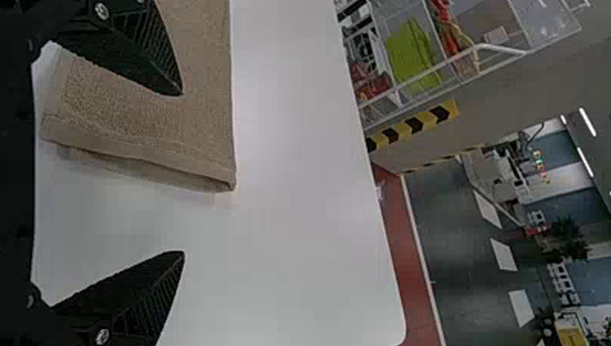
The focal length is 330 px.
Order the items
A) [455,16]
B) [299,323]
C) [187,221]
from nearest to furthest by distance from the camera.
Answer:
[187,221] → [299,323] → [455,16]

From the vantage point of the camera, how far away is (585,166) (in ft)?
28.92

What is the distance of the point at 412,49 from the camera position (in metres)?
1.72

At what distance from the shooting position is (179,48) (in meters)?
0.37

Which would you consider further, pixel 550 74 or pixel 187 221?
pixel 550 74

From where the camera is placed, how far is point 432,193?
13.660 feet

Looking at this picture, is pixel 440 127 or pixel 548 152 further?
pixel 548 152

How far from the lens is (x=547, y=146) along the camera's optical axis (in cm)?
913.9

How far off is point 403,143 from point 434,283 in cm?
150.5

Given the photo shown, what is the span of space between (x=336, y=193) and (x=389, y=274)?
18.8 centimetres

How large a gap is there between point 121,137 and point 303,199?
0.824ft

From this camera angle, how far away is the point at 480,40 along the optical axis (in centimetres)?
219.7

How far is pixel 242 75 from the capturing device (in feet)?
1.50

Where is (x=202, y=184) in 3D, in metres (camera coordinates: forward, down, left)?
(0.342, 0.012, 0.105)

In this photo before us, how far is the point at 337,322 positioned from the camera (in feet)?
1.43

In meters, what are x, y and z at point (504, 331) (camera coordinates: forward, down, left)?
(4.421, 2.153, -2.703)

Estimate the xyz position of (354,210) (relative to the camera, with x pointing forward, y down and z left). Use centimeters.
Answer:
(57.7, 6.5, -8.5)

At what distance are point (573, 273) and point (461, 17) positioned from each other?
10.75m

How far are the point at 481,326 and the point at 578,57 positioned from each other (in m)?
3.12

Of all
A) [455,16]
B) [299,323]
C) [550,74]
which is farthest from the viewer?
[455,16]

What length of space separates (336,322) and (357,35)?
241.3 centimetres

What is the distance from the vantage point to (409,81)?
1.64m

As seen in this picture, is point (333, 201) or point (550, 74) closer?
point (333, 201)
